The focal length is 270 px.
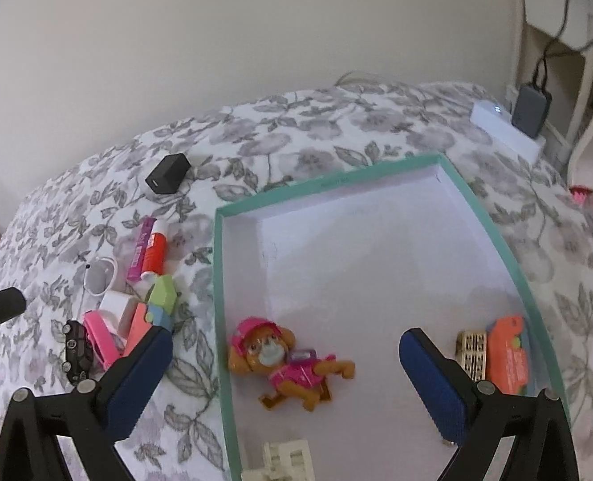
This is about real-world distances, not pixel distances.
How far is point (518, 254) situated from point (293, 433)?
0.823 ft

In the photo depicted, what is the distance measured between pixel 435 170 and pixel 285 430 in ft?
0.917

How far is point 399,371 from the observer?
0.559 feet

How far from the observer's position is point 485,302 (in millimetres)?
182

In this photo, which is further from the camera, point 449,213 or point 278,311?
point 449,213

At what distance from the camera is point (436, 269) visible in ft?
0.684

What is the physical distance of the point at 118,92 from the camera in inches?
17.02

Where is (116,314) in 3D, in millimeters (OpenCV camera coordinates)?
(-169, 70, 212)

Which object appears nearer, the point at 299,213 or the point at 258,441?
the point at 258,441

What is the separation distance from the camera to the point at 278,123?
381 millimetres

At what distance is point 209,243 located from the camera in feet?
0.903

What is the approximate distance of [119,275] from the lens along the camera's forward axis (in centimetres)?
25.9

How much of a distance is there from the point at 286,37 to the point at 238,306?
0.444 metres

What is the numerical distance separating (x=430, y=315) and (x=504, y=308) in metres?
0.070

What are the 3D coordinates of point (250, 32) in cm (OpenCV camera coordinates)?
(-7.5, -36.5, 37.3)

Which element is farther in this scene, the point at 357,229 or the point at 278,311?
the point at 357,229

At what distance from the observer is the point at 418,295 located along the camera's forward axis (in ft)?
0.656

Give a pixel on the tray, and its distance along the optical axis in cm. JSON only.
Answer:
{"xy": [219, 290], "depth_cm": 21.0}
